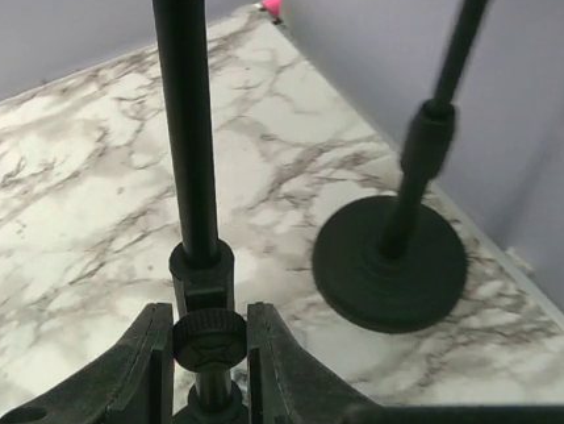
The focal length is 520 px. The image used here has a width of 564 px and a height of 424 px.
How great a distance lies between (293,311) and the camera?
1.194 feet

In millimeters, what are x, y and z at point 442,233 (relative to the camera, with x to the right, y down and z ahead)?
(115, 16, 383)

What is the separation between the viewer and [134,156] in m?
0.454

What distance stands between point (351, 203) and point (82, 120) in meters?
0.268

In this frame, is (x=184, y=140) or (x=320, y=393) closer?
(x=320, y=393)

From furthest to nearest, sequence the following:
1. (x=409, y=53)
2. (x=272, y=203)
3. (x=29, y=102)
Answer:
(x=29, y=102)
(x=409, y=53)
(x=272, y=203)

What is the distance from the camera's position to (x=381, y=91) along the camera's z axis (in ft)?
1.656

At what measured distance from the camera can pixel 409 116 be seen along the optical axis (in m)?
0.483

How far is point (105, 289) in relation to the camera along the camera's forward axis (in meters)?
0.374

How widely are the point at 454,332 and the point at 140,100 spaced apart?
34.7 centimetres

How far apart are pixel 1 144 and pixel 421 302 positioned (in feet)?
1.292

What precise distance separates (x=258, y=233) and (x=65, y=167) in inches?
7.41

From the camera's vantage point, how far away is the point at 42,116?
19.19 inches

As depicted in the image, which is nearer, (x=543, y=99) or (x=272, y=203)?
(x=543, y=99)

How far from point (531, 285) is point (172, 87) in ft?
1.179

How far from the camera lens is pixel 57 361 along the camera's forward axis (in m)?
0.340

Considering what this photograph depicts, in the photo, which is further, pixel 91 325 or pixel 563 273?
pixel 563 273

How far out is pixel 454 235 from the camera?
38.4cm

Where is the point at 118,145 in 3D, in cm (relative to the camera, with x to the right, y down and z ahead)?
(-14.8, -6.0, 46.3)

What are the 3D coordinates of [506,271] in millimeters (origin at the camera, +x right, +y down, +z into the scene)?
(160, 43, 382)

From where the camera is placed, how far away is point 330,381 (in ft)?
0.286

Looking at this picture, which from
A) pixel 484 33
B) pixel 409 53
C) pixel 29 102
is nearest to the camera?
pixel 484 33

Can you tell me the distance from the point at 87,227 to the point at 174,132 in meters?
0.317
